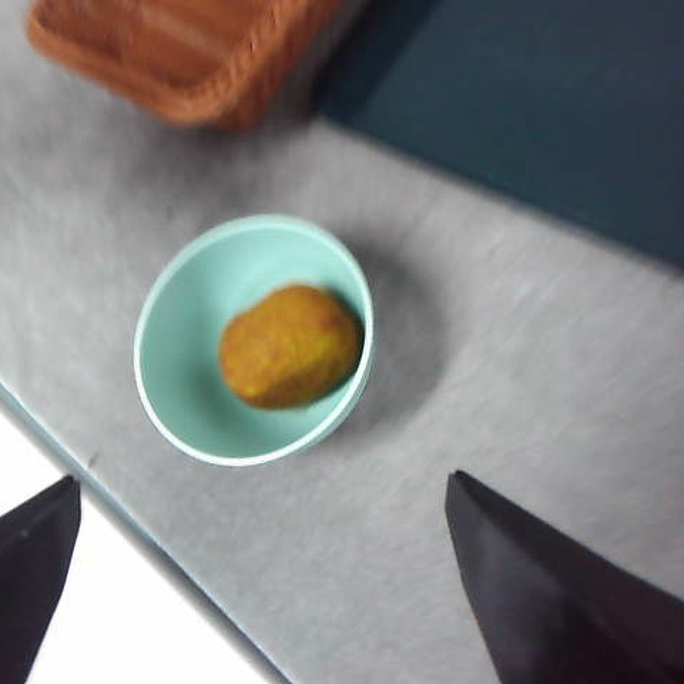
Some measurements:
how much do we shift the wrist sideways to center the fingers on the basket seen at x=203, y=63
Left by 4.0 cm
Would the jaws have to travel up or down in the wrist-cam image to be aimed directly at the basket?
Up
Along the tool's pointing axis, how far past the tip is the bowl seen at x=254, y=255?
21.8 cm
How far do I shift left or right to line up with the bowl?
Left by 0.5 cm
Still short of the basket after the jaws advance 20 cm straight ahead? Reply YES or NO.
YES
